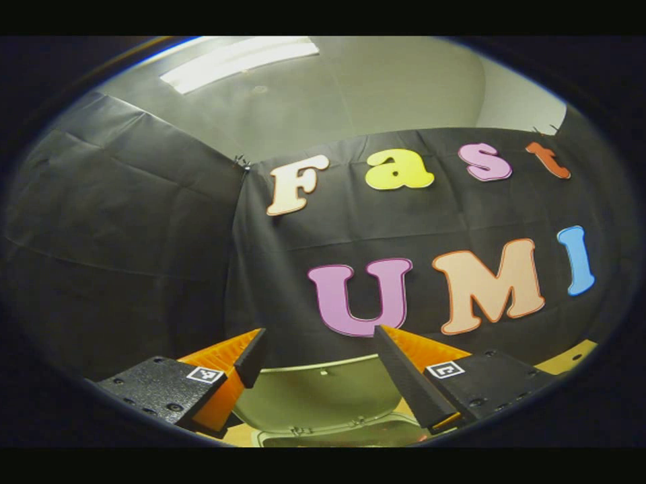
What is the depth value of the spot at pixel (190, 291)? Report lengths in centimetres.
62.1cm, roughly.
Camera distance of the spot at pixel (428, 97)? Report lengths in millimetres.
Somewhere near 1375mm.
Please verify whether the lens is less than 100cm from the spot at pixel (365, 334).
yes
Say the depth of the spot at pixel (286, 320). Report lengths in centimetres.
Depth: 67.8cm.
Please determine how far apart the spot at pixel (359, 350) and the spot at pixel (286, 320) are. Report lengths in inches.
Roughly 10.7in in a straight line.
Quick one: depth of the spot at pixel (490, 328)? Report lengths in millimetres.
It's about 422mm away.
